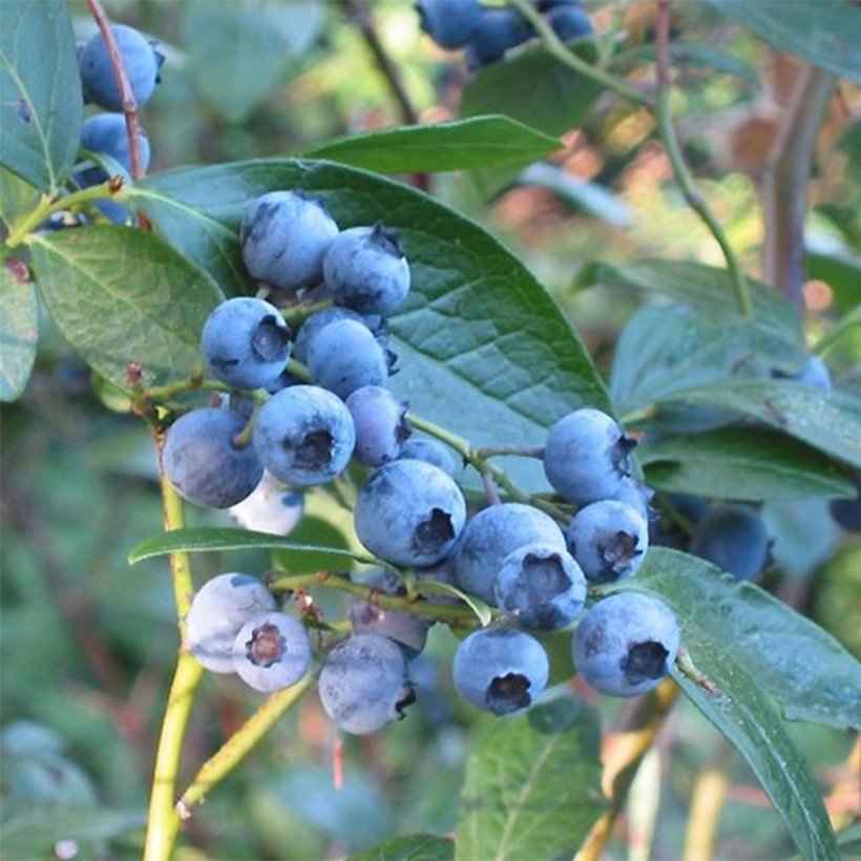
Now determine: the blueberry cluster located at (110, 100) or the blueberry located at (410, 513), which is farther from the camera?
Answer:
That would be the blueberry cluster.
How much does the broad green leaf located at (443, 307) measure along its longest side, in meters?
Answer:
I'd say 0.082 m.
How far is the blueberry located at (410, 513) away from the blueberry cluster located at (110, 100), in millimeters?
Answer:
They're about 115 mm apart.
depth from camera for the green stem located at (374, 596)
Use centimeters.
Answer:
Roughly 34.4 cm from the viewpoint.
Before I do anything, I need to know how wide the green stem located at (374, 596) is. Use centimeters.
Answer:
0.2 cm wide.
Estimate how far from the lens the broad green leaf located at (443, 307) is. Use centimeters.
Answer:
Roughly 38.4 cm.
